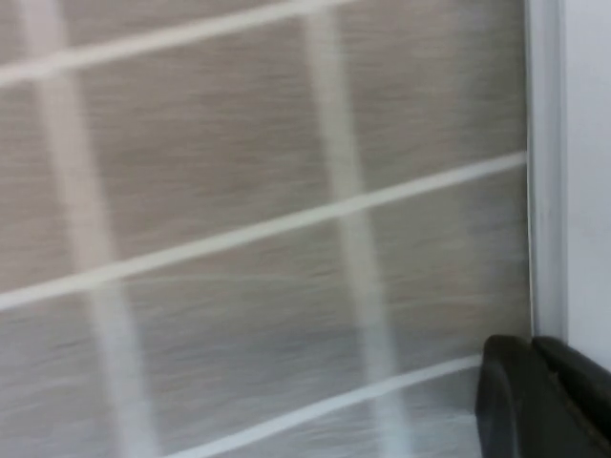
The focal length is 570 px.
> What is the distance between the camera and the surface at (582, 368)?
96 millimetres
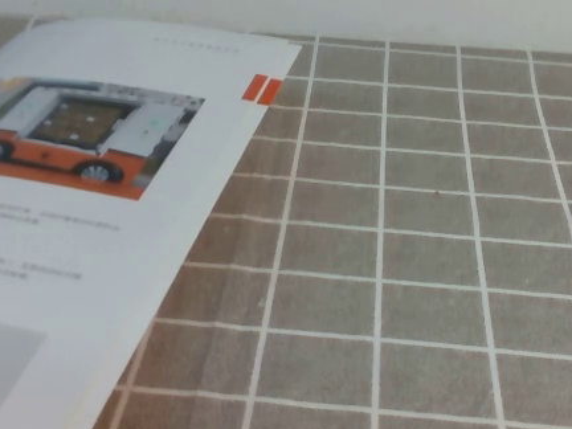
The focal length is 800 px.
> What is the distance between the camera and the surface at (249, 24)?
588 millimetres
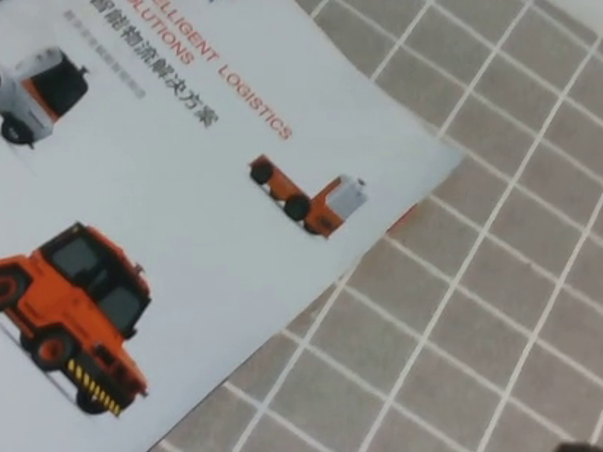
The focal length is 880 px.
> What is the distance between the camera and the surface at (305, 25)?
507 millimetres
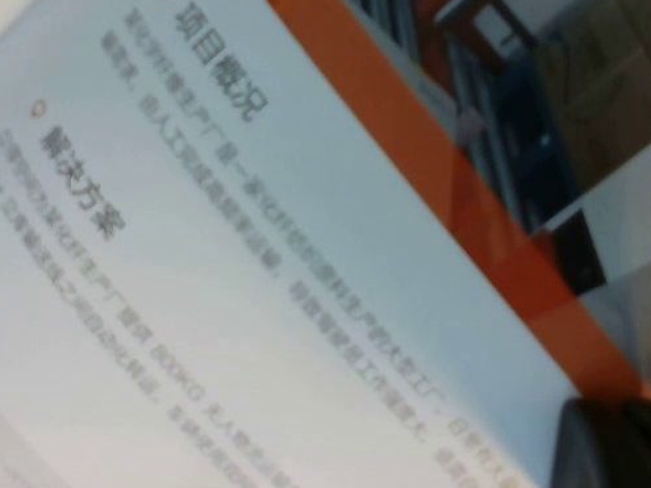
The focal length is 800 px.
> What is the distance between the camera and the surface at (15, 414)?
137 millimetres
